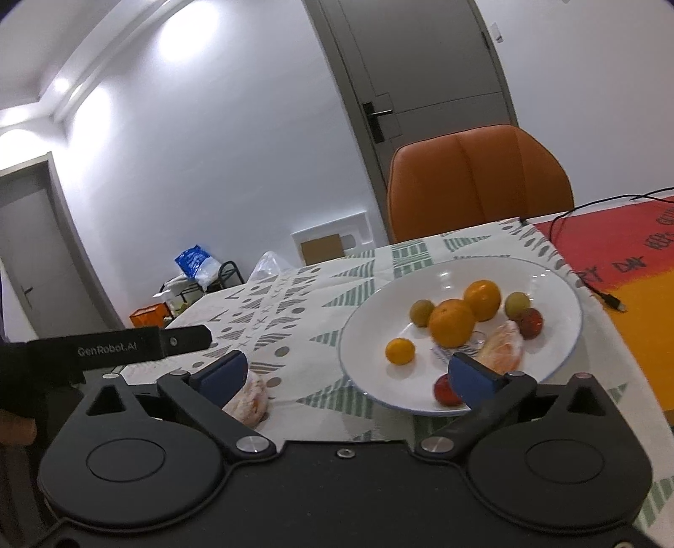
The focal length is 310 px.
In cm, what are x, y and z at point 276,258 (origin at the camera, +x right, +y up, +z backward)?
(-40.7, 11.5, -179.8)

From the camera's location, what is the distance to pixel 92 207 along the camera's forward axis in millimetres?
2023

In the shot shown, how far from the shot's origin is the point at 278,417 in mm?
258

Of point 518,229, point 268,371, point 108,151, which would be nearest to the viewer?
point 268,371

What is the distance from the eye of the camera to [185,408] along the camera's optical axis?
0.07m

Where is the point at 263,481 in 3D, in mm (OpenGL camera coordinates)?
(-15, -36, -46)

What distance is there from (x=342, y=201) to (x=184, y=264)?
107.7 cm

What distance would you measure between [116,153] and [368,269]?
240.6cm

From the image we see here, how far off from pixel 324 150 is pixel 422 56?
0.76 meters

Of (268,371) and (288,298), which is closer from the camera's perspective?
(268,371)

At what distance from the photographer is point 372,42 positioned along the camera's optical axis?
1.33 m

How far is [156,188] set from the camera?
1.87 metres

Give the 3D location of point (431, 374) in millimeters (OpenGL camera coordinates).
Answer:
(70, -78, -243)

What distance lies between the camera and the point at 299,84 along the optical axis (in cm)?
148.2

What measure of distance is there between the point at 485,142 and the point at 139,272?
257.7 cm

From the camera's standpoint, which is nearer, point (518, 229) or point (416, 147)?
point (518, 229)

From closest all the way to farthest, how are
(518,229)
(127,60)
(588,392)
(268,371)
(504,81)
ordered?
(588,392)
(268,371)
(518,229)
(504,81)
(127,60)

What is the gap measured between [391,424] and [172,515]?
0.670 feet

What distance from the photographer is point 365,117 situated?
1.52 meters

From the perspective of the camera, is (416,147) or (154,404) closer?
(154,404)

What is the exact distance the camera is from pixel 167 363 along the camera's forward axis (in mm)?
408

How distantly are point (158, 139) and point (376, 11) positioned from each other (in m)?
1.59

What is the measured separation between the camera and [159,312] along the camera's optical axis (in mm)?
2161
